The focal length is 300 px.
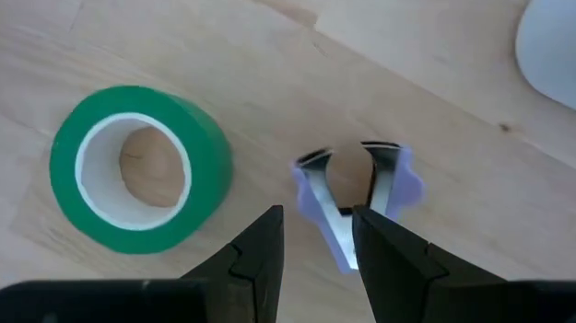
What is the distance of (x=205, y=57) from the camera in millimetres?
130

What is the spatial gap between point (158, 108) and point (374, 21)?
93 mm

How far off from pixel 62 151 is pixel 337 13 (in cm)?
12.2

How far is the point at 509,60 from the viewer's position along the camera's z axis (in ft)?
0.399

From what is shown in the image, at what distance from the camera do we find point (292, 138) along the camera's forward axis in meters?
0.131

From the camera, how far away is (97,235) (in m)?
0.114

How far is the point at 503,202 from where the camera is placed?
0.128 m

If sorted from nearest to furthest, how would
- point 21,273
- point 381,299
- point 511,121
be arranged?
point 381,299 → point 511,121 → point 21,273

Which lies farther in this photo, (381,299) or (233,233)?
(233,233)

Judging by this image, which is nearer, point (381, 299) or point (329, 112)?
point (381, 299)

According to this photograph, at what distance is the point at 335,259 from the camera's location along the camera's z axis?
125mm

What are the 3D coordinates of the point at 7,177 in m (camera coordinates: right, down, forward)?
(-0.134, 0.007, 0.142)

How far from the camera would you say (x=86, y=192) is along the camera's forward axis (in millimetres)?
112

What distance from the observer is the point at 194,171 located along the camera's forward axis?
0.110 m

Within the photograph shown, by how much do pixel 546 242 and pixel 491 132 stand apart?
55 millimetres

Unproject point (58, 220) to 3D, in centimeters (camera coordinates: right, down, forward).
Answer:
(-11.1, 2.8, 14.2)

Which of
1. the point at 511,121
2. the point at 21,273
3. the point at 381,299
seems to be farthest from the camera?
the point at 21,273

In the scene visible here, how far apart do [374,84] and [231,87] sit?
61 mm

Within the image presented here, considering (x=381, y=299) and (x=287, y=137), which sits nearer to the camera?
(x=381, y=299)

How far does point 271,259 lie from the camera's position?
7.5 centimetres

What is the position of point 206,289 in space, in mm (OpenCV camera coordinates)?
(-10, 15, 35)

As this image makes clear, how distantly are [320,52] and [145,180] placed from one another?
0.097 metres

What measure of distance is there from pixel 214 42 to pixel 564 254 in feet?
0.586
